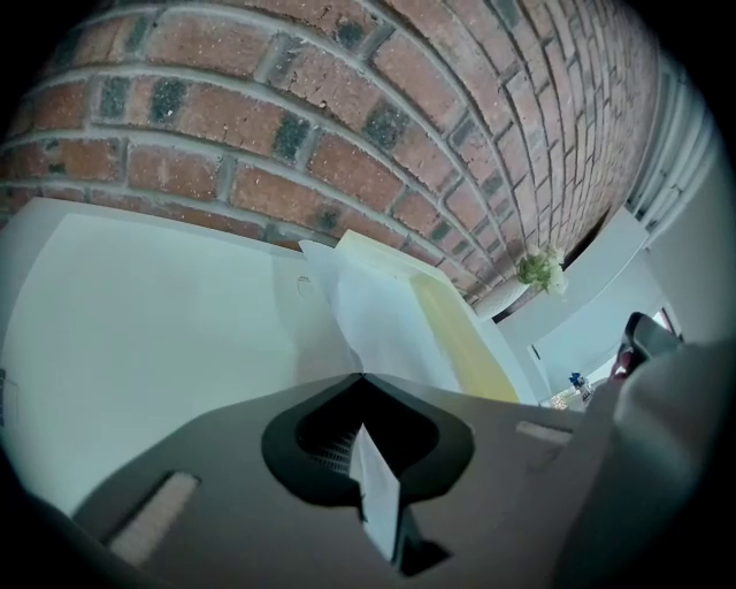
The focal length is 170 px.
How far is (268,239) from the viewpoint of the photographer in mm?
186

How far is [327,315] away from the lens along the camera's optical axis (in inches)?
6.48

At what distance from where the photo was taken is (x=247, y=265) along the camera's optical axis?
144 mm

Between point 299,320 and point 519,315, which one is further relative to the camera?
point 519,315

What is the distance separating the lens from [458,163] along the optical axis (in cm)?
17.4

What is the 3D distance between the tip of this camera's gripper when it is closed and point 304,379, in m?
0.06

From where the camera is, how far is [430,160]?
16.6 centimetres

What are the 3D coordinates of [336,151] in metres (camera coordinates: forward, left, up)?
(0.136, 0.027, 0.133)

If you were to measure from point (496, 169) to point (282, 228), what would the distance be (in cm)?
31.1

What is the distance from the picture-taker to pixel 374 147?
143 millimetres

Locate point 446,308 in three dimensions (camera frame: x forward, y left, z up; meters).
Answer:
(0.261, -0.131, -0.028)

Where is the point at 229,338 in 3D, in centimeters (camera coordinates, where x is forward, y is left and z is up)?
(10.0, 9.4, -3.3)

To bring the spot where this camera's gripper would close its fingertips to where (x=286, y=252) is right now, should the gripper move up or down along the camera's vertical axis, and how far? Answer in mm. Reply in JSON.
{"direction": "up", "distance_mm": 98}

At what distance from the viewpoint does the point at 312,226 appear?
0.19 meters

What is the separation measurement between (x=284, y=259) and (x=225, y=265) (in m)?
0.06

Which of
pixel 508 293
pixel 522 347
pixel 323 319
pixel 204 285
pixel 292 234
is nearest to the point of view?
pixel 204 285

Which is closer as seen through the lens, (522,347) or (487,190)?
(487,190)

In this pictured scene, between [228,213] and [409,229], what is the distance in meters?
0.23

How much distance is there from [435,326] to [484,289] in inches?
17.78

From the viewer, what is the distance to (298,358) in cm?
12.3

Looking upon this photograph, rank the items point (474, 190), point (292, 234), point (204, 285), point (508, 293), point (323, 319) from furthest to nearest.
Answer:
point (508, 293) → point (474, 190) → point (292, 234) → point (323, 319) → point (204, 285)

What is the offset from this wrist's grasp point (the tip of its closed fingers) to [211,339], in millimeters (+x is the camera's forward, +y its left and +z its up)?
(-19, 111, 21)

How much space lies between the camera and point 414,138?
0.14 m

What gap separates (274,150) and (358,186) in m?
0.09

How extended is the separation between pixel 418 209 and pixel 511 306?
4.084 ft

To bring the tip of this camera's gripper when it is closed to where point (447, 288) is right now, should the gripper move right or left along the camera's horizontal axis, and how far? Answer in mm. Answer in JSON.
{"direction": "right", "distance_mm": 131}
